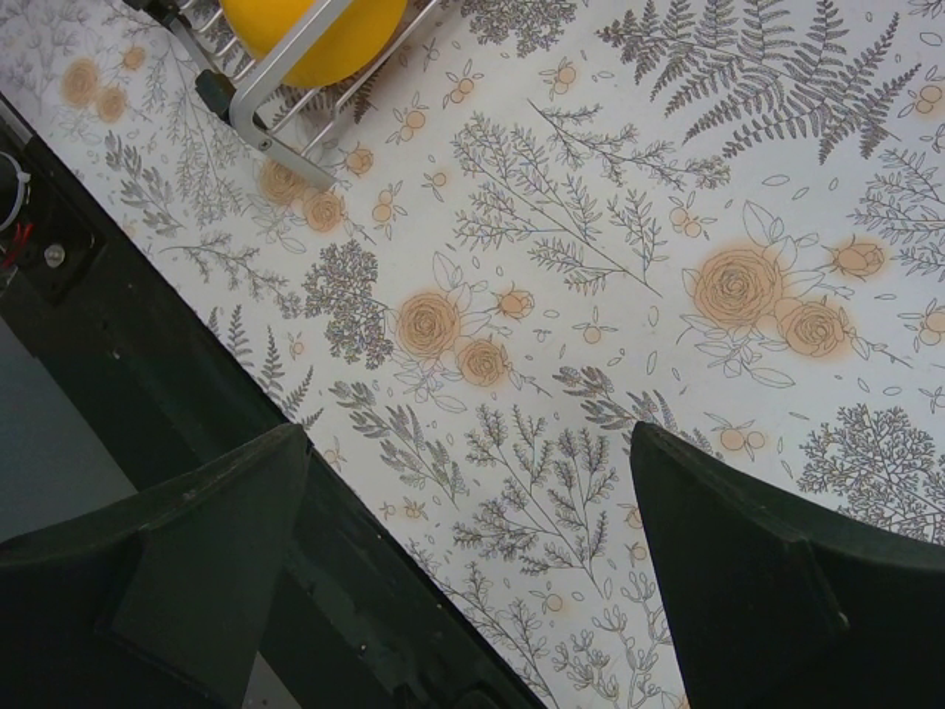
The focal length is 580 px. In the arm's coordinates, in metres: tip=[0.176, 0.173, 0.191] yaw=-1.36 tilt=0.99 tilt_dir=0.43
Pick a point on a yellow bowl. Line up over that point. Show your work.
Yellow bowl: pixel (344, 50)
Spot straight below the gripper: (573, 423)
Offset right in the image ≈ -0.104 m
Offset up in the image ≈ 0.191 m
Image right, in the arm's axes = (cos(yaw), sin(yaw)) = (cos(-1.36), sin(-1.36)) = (0.209, -0.978)
Image up, in the arm's axes = (-sin(yaw), cos(yaw)) = (0.978, 0.209)
Move = offset right * image right + offset up * image up = -0.104 * (0.209, -0.978) + 0.191 * (0.978, 0.209) = (0.165, 0.142) m
Target = tip + move = (0.176, 0.173) + (0.165, 0.142) = (0.341, 0.315) m
Distance to move = sqrt(0.165^2 + 0.142^2) = 0.218 m
Lined up already (within 0.02 m)? 0.218 >= 0.02, so no
